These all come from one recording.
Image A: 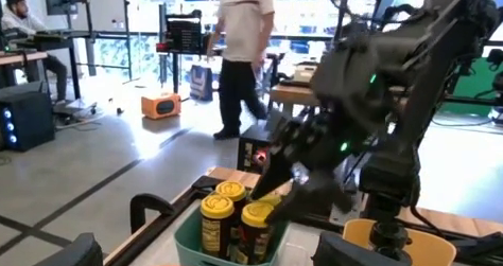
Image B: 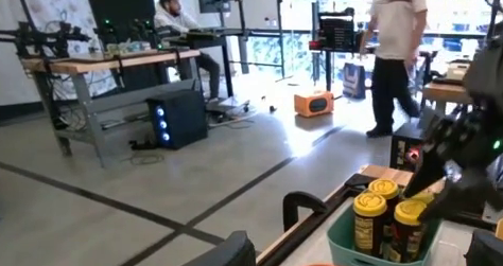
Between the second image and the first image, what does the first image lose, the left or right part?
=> Left
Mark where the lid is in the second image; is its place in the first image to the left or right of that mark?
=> Left
